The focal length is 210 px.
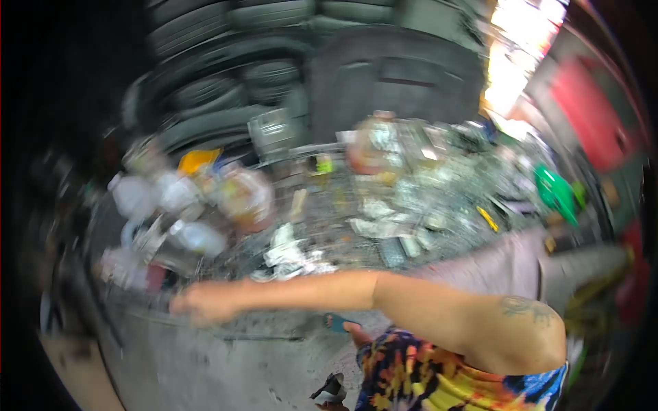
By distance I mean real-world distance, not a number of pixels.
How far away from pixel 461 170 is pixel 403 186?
1.253 ft

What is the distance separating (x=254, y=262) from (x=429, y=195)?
764 mm

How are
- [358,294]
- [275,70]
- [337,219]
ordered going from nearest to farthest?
1. [358,294]
2. [337,219]
3. [275,70]

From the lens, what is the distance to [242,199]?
1.901 feet

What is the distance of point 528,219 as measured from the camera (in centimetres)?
80.8

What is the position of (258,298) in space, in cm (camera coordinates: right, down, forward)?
(-11.5, 13.2, 27.7)

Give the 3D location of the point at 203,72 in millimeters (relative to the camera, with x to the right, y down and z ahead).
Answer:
(-1010, -1048, 1107)

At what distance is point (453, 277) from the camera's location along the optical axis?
1.472m

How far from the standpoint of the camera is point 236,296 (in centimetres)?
26.9

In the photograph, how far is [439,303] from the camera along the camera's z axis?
201 mm

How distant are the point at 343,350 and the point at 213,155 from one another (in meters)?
1.382

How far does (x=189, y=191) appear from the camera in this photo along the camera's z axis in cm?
60.1

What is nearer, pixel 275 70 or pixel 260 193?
pixel 260 193

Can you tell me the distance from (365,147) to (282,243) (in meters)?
0.431

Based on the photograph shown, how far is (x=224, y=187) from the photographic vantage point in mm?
535

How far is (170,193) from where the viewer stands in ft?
1.776

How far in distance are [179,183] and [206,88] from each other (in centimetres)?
126.0

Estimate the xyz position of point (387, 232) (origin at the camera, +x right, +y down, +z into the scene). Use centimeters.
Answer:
(18.8, 8.1, 75.8)

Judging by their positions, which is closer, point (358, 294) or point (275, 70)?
point (358, 294)

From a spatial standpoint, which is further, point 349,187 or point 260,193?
point 349,187

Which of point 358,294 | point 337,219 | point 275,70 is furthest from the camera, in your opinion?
point 275,70

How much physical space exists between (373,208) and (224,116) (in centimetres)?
127.7

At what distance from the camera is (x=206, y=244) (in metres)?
0.646
